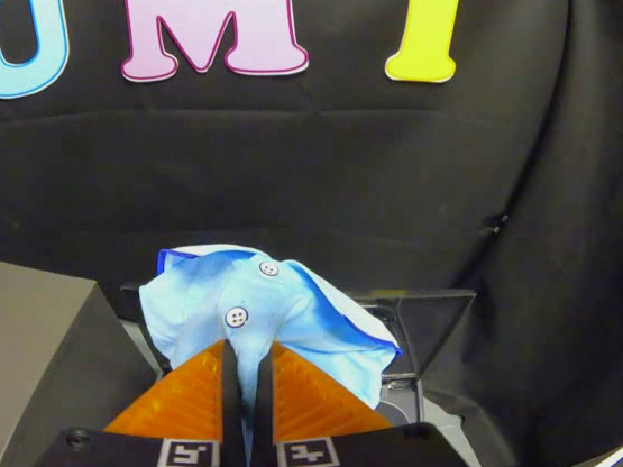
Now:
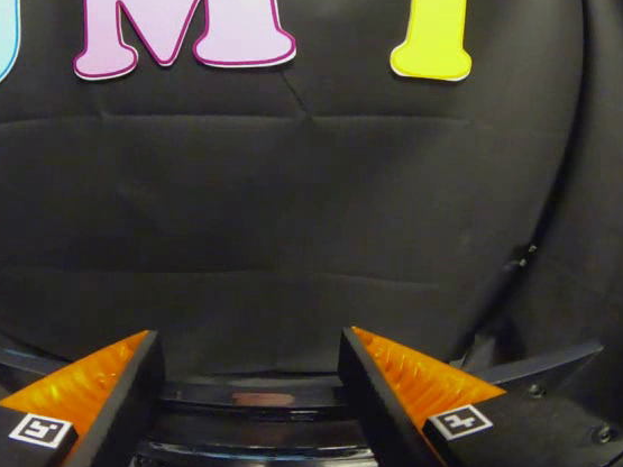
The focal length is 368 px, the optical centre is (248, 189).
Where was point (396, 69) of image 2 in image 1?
[390, 74]
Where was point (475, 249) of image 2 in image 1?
[452, 217]
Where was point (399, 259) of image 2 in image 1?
[388, 222]
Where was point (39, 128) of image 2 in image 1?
[92, 121]
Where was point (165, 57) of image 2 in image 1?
[201, 65]
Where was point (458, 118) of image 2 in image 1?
[442, 111]
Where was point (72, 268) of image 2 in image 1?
[122, 232]
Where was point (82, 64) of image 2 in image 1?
[129, 69]
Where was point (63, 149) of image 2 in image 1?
[114, 138]
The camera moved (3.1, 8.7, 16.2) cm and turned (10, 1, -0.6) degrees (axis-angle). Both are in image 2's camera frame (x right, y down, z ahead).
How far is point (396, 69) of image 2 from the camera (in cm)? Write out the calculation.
Same point in image 1: (390, 74)
Lens distortion: too large to triangulate
Estimated depth ≈ 54.1 cm
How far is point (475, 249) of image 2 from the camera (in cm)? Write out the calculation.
Same point in image 1: (452, 217)
Lens distortion: too large to triangulate
Estimated depth ≈ 65.8 cm
